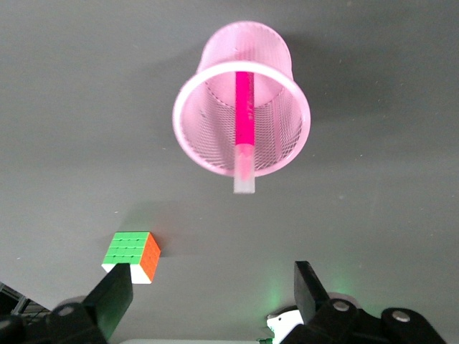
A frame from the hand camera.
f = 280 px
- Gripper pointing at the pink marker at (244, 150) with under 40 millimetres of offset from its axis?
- No
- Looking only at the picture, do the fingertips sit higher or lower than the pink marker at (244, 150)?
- Lower
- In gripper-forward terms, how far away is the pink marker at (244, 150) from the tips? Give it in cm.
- About 4.4 centimetres
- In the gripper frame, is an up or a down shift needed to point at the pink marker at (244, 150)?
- Up
